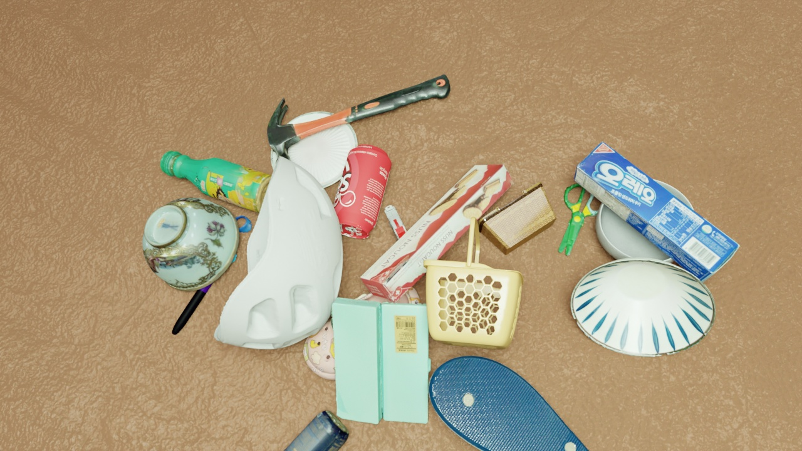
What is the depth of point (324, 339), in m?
0.814
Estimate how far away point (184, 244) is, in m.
0.889
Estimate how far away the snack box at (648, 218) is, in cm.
79.2
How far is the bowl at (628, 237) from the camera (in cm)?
84.9
